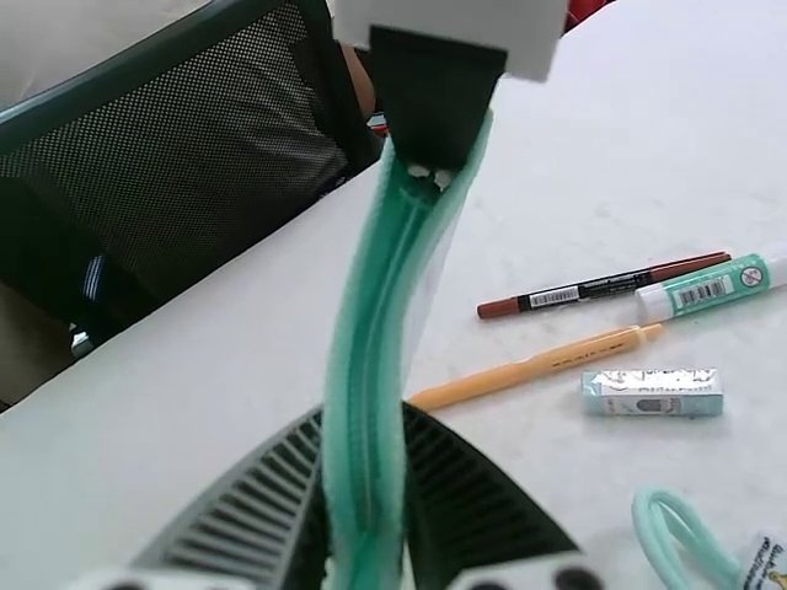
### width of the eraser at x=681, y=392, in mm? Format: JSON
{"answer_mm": 20}

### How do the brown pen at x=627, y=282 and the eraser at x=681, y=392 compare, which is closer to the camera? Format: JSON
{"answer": "eraser"}

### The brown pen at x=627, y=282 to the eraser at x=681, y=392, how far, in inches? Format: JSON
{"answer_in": 3.1}

